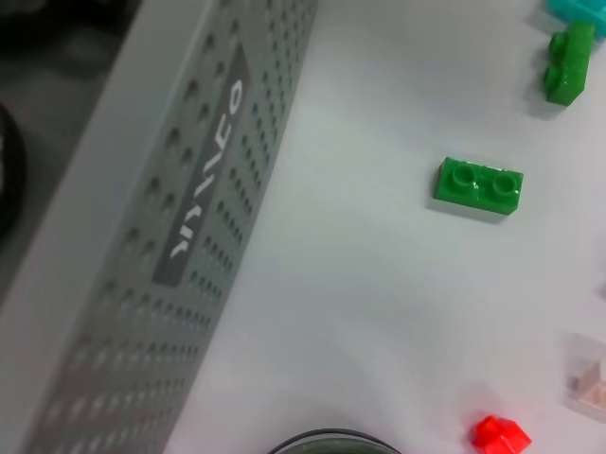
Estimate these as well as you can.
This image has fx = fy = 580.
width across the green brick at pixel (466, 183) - 0.7in.
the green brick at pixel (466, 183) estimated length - 1.2in.
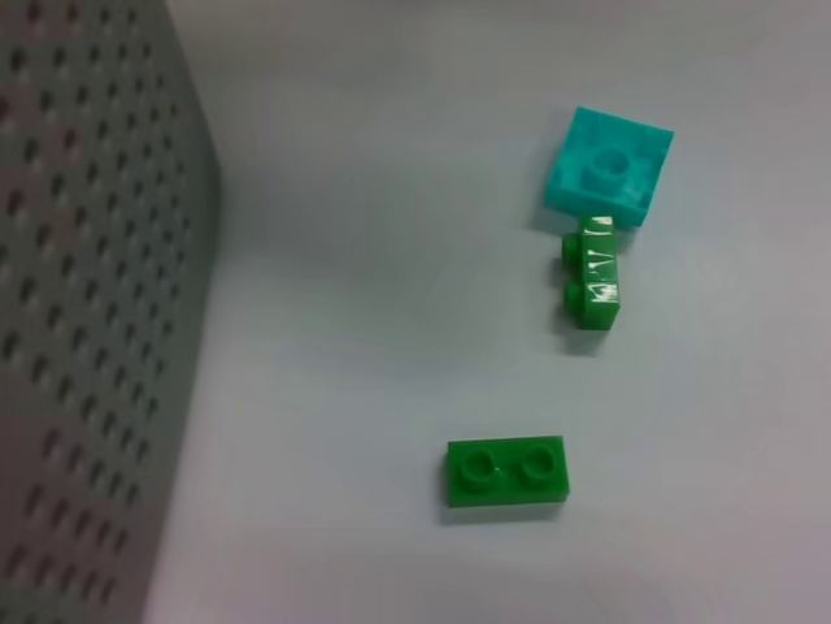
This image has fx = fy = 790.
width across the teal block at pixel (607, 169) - 1.2in.
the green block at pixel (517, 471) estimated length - 1.2in.
